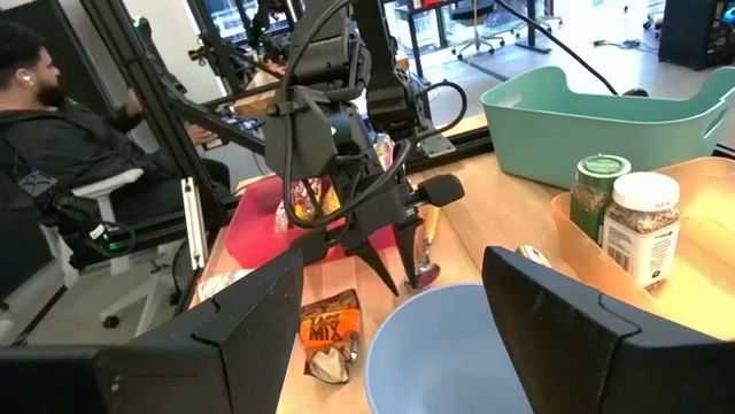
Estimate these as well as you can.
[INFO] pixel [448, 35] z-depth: 4438 millimetres
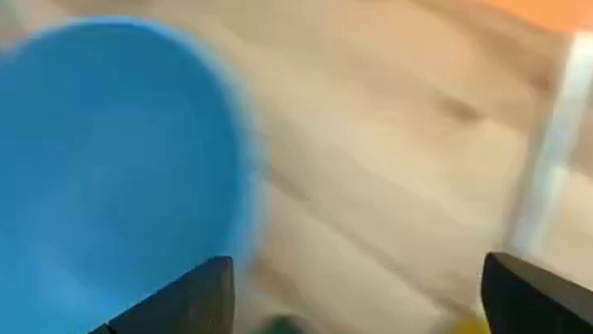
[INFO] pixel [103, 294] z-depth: 249 millimetres
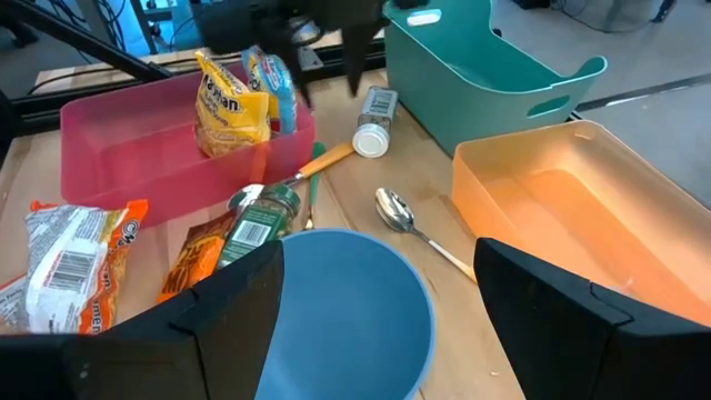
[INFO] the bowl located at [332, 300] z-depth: 311 millimetres
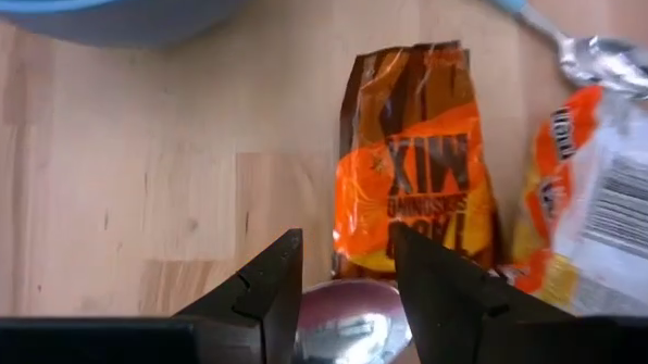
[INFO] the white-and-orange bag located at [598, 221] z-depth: 105 millimetres
